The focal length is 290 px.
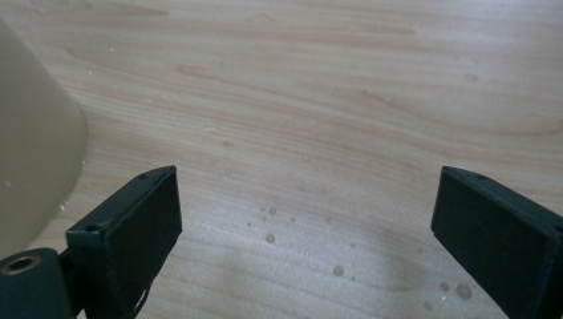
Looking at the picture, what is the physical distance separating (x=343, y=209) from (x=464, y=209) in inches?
2.15

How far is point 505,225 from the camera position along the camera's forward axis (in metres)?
0.07

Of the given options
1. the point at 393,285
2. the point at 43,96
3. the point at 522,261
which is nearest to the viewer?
the point at 522,261

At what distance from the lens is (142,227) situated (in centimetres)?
7.0

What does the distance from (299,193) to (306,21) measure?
0.415 feet

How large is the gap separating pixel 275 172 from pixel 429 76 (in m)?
0.10

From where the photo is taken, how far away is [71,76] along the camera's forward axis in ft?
0.62

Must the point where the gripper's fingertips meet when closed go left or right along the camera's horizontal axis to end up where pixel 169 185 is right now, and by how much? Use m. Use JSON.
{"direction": "left", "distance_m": 0.042}

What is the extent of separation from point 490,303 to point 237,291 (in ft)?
0.31

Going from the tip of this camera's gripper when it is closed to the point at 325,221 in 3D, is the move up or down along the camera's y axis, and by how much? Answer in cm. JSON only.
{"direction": "down", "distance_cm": 2.1}

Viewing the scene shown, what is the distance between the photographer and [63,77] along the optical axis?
191 millimetres

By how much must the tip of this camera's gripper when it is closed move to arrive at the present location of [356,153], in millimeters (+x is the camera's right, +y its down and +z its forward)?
(28, -9, 30)

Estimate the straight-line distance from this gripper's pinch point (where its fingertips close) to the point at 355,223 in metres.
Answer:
0.03

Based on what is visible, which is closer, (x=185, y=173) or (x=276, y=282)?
(x=276, y=282)

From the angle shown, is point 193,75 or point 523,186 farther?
point 193,75

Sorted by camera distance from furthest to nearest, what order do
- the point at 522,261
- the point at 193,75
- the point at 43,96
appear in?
the point at 193,75, the point at 43,96, the point at 522,261

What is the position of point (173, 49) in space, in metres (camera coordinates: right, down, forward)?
(-0.073, -0.074, 0.194)

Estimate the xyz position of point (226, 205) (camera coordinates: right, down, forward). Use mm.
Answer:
(-25, 21, 135)

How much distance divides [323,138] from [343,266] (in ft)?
0.20

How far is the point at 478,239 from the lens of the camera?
75 millimetres

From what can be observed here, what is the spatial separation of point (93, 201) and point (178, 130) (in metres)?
0.05

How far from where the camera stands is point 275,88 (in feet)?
0.55

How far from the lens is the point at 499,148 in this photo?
0.14 meters

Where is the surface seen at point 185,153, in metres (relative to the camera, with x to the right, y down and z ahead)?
(-0.050, -0.003, 0.151)

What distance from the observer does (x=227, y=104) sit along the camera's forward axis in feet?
0.54

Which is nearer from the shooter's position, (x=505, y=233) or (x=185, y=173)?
(x=505, y=233)

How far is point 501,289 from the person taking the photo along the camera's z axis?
0.07m
